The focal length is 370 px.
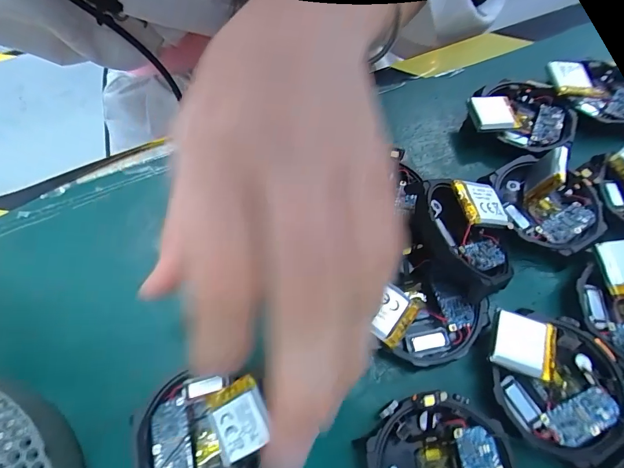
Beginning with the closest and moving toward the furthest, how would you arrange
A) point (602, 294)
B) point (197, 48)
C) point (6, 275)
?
point (602, 294) → point (6, 275) → point (197, 48)

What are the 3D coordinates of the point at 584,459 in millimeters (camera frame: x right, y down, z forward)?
(92, 76, 124)

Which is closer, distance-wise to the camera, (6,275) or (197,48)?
(6,275)

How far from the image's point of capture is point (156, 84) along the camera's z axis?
357mm

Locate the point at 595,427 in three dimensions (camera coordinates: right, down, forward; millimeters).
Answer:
(98, 67, 127)

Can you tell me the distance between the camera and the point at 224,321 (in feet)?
0.29

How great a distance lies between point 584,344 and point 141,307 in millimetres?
189

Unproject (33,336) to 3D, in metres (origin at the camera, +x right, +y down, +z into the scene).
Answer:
(-0.127, 0.047, 0.169)

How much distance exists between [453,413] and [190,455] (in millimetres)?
94

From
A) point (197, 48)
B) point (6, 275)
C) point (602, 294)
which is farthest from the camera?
point (197, 48)

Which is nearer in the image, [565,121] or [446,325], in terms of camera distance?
[446,325]

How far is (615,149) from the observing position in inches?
7.27

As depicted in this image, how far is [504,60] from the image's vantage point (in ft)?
0.73

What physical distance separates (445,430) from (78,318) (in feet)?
0.55

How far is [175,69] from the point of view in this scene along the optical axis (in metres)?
0.34

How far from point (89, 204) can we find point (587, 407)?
0.758 ft

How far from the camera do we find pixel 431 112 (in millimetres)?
216

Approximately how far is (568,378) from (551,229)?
63 millimetres

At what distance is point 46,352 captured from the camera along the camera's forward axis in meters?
0.17

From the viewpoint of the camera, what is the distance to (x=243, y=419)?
0.13 meters

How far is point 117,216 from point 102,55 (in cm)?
17.4

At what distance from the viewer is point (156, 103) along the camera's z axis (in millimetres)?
349

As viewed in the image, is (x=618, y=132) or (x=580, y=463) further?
(x=618, y=132)
